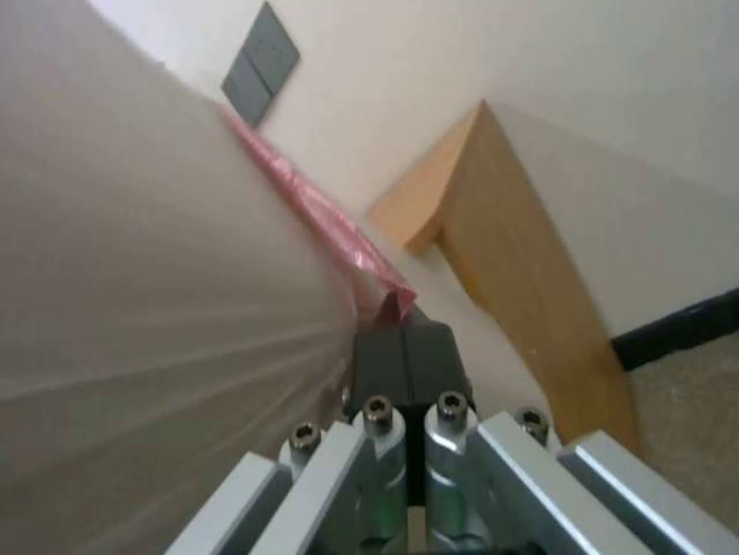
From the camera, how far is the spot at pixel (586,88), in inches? 20.4in.
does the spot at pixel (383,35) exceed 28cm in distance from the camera Yes.
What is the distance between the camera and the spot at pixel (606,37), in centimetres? 48.7cm.
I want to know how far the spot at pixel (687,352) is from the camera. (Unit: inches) 23.1in.
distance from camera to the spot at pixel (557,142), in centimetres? 56.0cm.
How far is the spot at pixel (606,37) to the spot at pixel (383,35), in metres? 0.313m.
